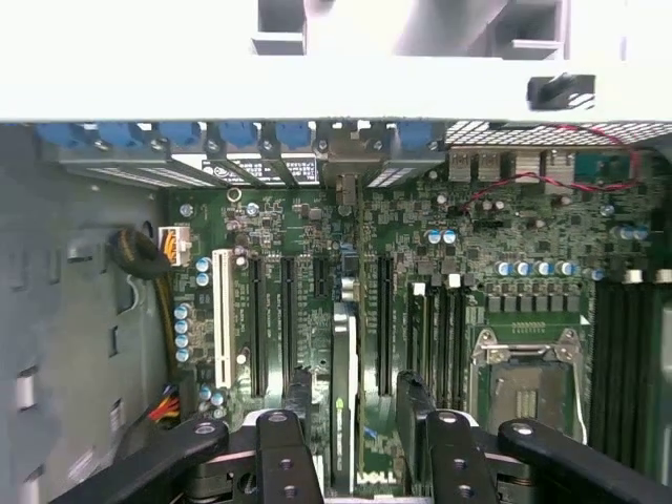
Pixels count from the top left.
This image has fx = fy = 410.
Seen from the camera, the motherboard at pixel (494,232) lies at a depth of 0.266 meters.
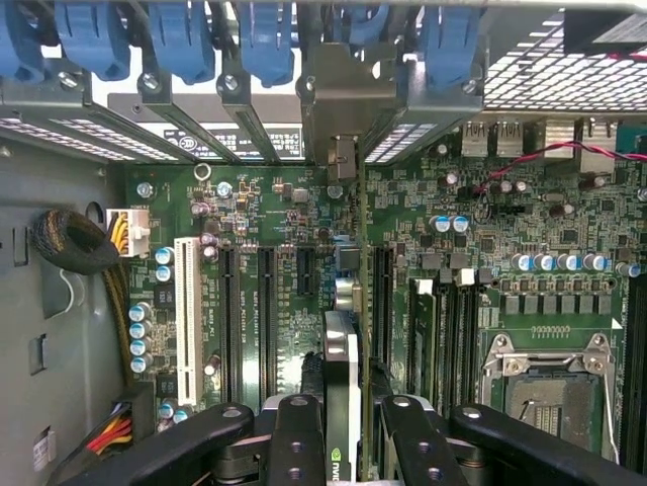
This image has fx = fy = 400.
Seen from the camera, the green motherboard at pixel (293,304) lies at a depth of 0.215 meters.
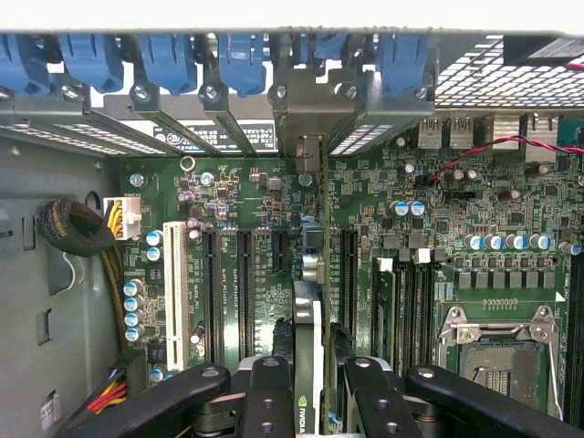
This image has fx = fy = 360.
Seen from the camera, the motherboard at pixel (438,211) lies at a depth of 0.217 meters.
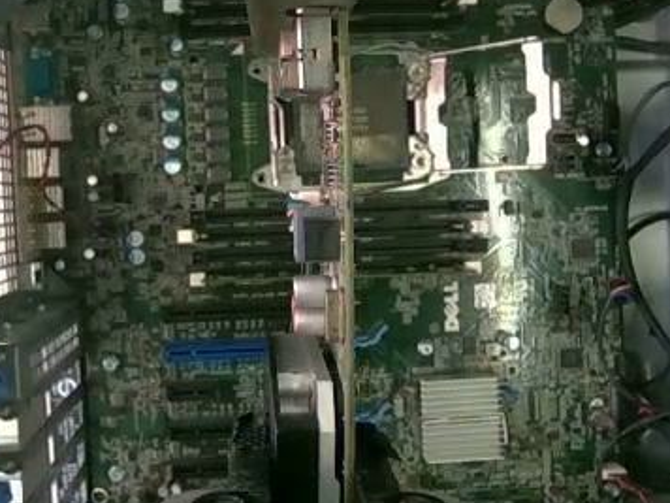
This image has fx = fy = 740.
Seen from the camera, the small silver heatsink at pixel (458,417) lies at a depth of 0.396 meters.
